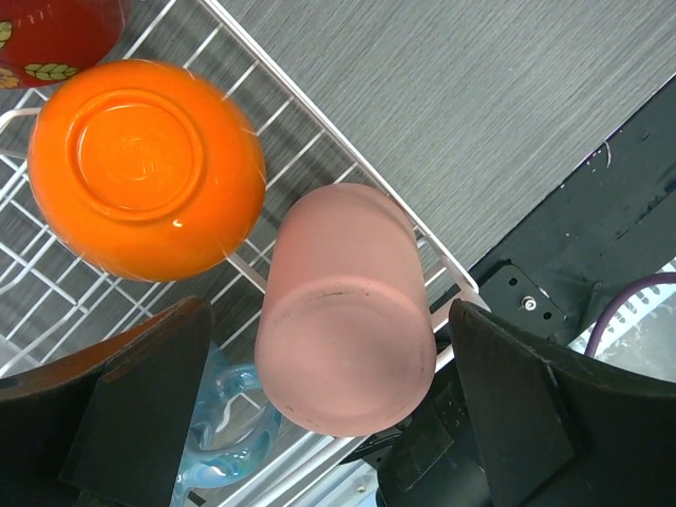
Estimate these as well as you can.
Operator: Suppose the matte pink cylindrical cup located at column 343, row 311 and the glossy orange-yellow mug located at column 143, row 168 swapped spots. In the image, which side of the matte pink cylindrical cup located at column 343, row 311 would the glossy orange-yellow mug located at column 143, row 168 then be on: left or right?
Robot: Right
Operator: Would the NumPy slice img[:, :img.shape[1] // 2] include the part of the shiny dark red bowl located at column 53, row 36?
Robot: Yes
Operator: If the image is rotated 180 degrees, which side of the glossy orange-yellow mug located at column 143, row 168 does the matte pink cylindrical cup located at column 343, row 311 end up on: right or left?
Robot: Left
